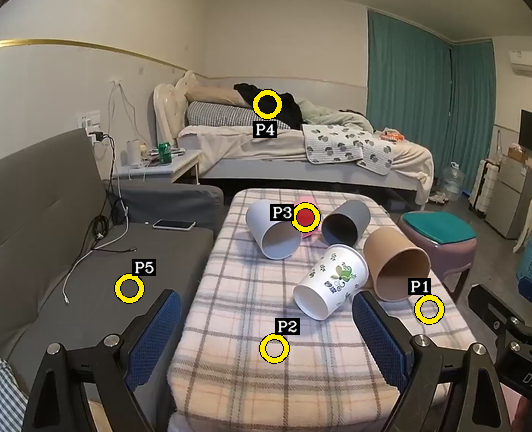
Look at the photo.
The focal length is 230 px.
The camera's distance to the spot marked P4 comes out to 165.1 centimeters.
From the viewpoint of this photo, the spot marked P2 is 22.3 centimeters away.
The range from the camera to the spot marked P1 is 25.7 centimeters.
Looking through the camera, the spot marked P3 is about 41.8 centimeters away.
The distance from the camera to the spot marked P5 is 53.6 centimeters.
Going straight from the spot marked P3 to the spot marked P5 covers 50.2 centimeters.
